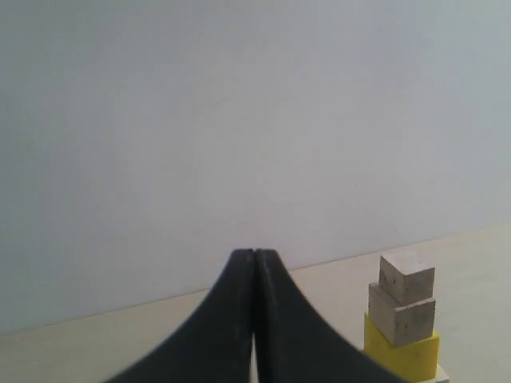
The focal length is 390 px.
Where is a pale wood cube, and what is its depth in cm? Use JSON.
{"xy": [407, 278], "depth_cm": 39.1}
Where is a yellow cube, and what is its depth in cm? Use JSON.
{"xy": [412, 362], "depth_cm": 43.5}
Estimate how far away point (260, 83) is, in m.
0.641
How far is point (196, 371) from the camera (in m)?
0.060
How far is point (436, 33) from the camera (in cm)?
68.7
